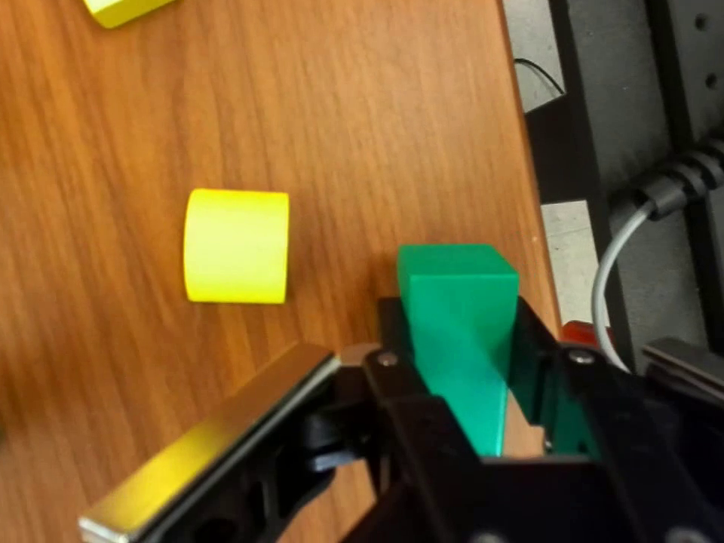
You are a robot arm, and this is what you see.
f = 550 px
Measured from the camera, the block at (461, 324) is one hundred fifty-six millimetres away.
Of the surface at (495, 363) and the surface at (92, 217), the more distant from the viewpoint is the surface at (92, 217).
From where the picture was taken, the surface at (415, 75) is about two hundred two millimetres away.
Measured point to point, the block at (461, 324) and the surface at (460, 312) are four millimetres apart.
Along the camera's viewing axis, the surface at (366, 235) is two hundred three millimetres out.
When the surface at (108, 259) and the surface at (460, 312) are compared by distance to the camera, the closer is the surface at (460, 312).
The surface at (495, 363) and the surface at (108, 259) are one hundred thirty-four millimetres apart.
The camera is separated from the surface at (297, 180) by one hundred ninety-nine millimetres.
